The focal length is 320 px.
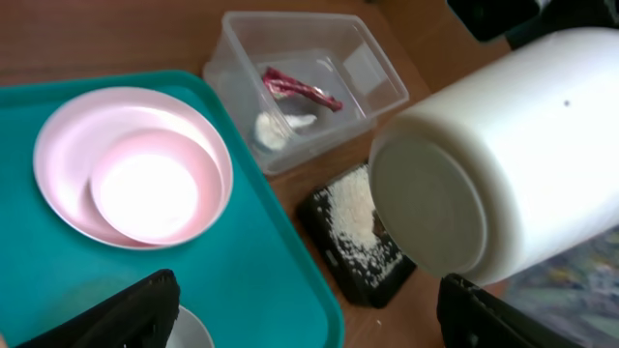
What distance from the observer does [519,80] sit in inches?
4.16

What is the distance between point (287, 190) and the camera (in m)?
0.451

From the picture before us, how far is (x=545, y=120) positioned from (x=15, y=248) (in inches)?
14.37

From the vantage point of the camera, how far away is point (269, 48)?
1.641 ft

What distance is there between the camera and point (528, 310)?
0.920 metres

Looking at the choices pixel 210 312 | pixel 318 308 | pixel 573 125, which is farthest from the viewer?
pixel 318 308

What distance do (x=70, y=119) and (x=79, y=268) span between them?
144 millimetres

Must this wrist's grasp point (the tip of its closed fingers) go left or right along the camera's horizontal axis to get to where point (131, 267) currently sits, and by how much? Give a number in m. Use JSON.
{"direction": "left", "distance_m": 0.172}

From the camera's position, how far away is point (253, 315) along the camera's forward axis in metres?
0.350

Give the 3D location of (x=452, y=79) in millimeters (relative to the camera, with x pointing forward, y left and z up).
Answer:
(885, -401, 270)

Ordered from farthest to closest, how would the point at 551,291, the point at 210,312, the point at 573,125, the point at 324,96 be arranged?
the point at 551,291, the point at 324,96, the point at 210,312, the point at 573,125

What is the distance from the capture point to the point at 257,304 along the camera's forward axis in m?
0.357

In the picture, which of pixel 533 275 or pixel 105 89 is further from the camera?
pixel 533 275

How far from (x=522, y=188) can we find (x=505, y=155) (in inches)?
0.42

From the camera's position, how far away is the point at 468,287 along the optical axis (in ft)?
0.266

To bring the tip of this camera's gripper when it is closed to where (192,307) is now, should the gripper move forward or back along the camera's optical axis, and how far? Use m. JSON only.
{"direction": "forward", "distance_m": 0.222}

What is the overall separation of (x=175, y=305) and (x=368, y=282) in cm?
41.3

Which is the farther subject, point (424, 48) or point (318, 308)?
point (424, 48)

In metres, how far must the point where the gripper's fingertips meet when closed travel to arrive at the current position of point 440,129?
0.066

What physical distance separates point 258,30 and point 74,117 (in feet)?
0.813

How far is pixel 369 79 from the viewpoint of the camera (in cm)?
60.1

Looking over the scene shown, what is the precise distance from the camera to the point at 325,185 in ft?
1.615

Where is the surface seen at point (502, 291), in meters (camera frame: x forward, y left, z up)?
(0.727, -0.449, -0.272)

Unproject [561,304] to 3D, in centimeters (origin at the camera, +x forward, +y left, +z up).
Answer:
(86.0, -69.5, -36.0)

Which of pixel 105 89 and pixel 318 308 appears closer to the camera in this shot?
pixel 105 89

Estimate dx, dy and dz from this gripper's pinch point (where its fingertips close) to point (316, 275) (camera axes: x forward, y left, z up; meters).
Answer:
(0.308, -0.009, -0.095)

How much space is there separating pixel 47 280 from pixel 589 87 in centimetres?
37.1
